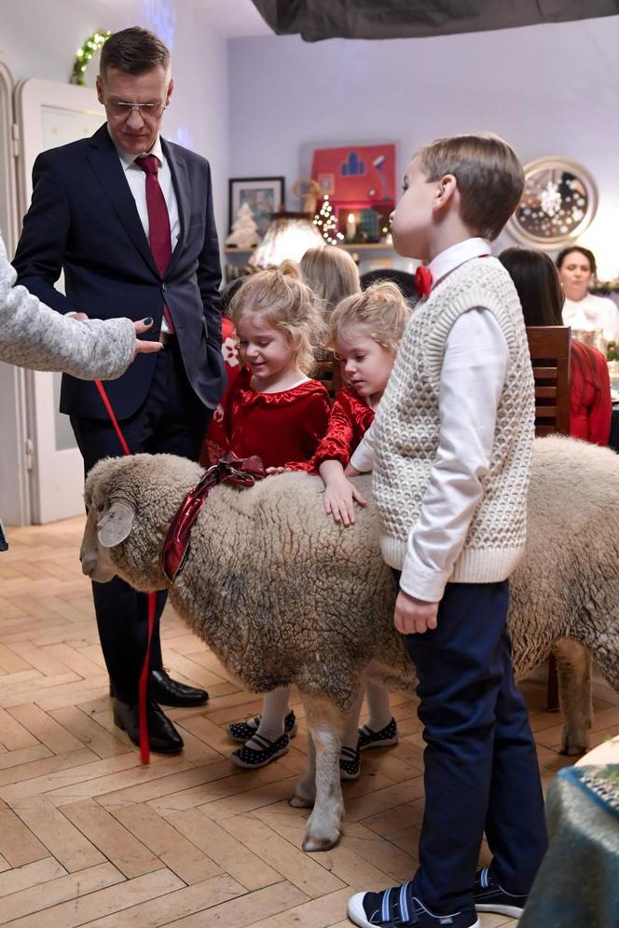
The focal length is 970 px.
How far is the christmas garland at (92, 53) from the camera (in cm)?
564.5
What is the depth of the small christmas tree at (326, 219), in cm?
730.1
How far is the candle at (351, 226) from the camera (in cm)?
753.9
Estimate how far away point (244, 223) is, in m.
7.703
